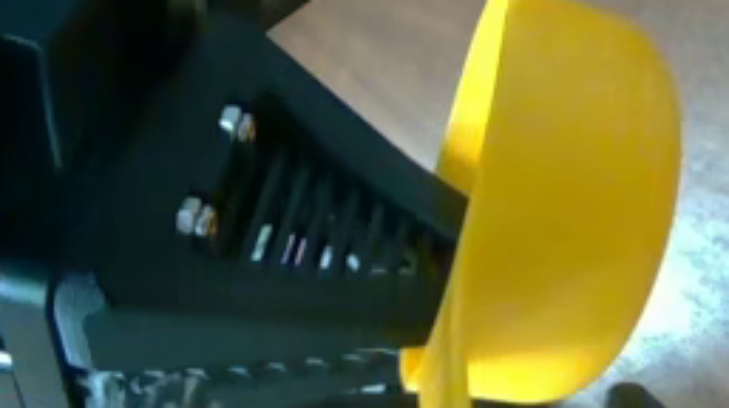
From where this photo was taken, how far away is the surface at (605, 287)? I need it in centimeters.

About 13.0 cm

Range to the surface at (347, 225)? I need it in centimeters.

About 15.8 cm

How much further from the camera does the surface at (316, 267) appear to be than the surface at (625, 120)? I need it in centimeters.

About 2.1 cm

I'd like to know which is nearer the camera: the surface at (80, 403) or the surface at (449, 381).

The surface at (449, 381)

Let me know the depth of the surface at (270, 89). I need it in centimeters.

About 16.0 cm

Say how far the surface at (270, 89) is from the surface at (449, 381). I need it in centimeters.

About 6.3 cm

